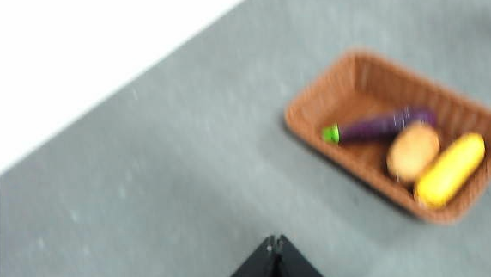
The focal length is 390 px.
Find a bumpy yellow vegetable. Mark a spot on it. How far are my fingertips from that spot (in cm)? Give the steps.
Where the fingertips would meet: at (275, 248), depth ~ 13.3 cm
Bumpy yellow vegetable: at (439, 183), depth ~ 51.8 cm
Forward = object depth - fingertip depth = 51.8 - 13.3 = 38.5 cm
Right of the fingertips ~ 21.7 cm
Down from the fingertips ~ -0.8 cm
Straight-line distance = sqrt(forward**2 + right**2 + down**2) = sqrt(38.5**2 + 21.7**2 + (-0.8)**2) = 44.2 cm
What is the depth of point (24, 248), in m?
0.630
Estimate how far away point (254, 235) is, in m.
0.578
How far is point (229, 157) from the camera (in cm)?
66.7
